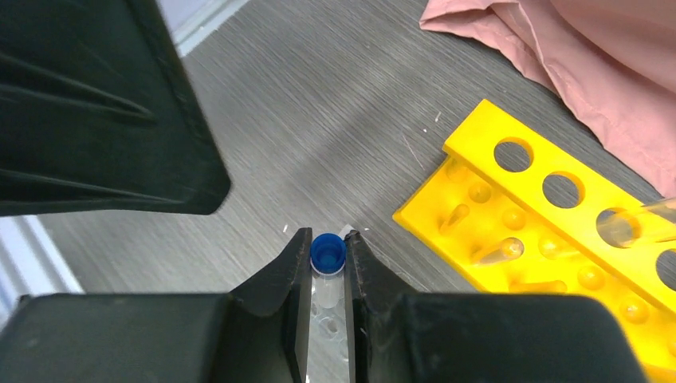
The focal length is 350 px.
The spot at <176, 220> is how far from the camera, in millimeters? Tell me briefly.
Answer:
From the viewpoint of this photo, the spot at <176, 220> is 314 millimeters away.
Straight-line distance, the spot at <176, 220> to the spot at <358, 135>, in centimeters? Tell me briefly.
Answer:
The spot at <176, 220> and the spot at <358, 135> sit about 18.3 centimeters from each other.
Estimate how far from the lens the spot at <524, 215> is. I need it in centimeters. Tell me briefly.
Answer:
The range from the camera to the spot at <524, 215> is 25.9 centimeters.
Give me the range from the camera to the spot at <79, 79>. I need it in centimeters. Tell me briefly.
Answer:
The camera sees the spot at <79, 79> at a depth of 6.4 centimeters.
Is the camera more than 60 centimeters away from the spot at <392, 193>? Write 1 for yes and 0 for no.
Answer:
0
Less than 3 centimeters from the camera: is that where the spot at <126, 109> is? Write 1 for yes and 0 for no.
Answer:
0
